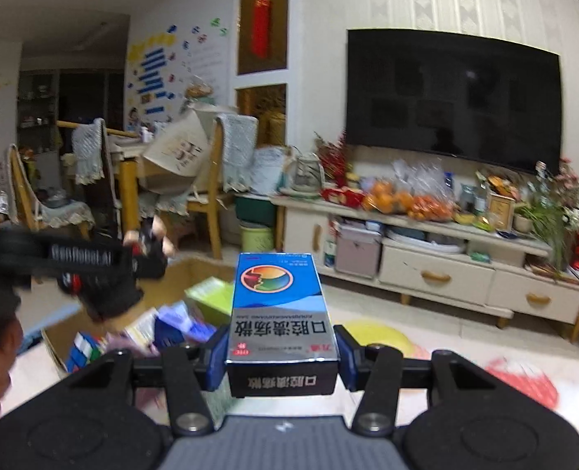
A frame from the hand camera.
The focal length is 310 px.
> The point at (192, 3) is how far from the camera (meters)?
1.86 m.
> The point at (292, 181) is how far from the camera (meters)?
1.67 m.
> The point at (226, 202) is how far from the camera (meters)?
1.76 m.
> The point at (499, 177) is how far from the camera (meters)?
1.28 m.
> The point at (270, 145) is how far from the camera (meters)?
1.84 m.
> The point at (508, 88) is how far from the camera (meters)?
1.09 m.
> The point at (516, 337) is how far from the camera (meters)?
1.12 m.
> need distance the point at (516, 337) to the point at (270, 145)
Measure in meters.
1.75 m.
